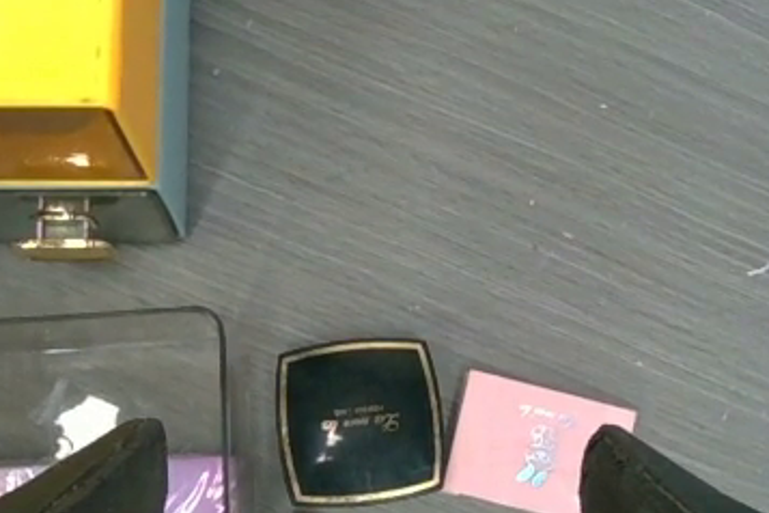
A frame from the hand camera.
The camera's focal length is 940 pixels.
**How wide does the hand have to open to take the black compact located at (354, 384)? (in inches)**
2.6

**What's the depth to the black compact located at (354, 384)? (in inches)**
14.9

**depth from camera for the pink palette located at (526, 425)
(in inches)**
15.3

